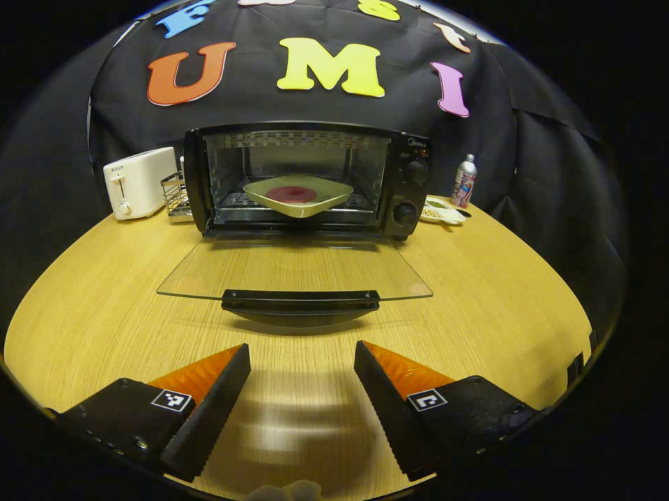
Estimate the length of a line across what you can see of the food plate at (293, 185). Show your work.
Actual size ≈ 15.7 cm
Edge pixels: (248, 196), (348, 196)
Apparent size = 348 - 248 = 100 px
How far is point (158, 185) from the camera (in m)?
0.438
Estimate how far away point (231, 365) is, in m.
0.112
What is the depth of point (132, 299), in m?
0.230
